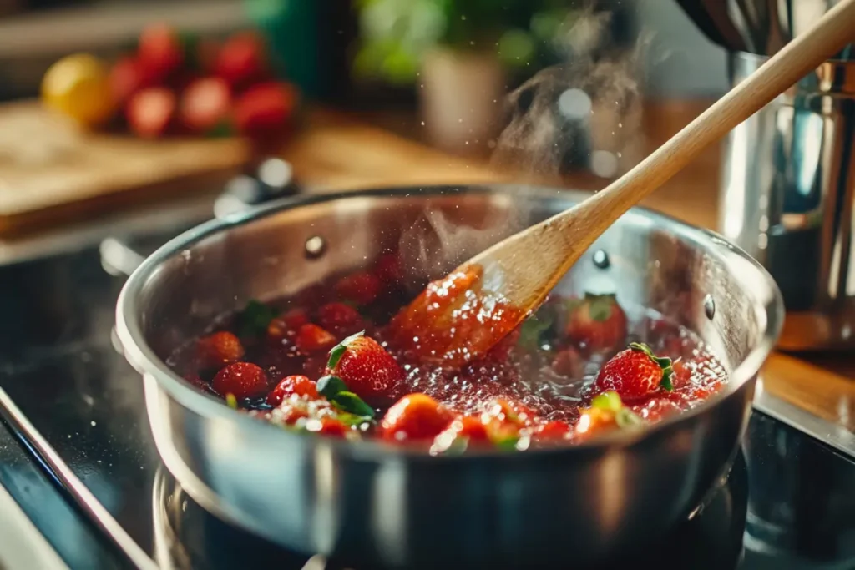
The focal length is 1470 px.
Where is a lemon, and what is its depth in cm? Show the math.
Pixel: (78, 89)
Endpoints: (52, 65), (108, 116)
Apparent size = √((108 - 52)² + (116 - 65)²) = 76 px
Real size ≈ 5.4 cm
Depth = focal length · real size / apparent size = 1470 · 5.4 / 76 = 104.4 cm
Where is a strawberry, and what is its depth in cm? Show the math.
Pixel: (364, 366)
Endpoints: (332, 349), (395, 384)
Apparent size = √((395 - 332)² + (384 - 349)²) = 72 px
Real size ≈ 3.1 cm
Depth = focal length · real size / apparent size = 1470 · 3.1 / 72 = 63.3 cm
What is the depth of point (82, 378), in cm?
71.3
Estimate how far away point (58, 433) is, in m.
0.661
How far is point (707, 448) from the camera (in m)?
0.560
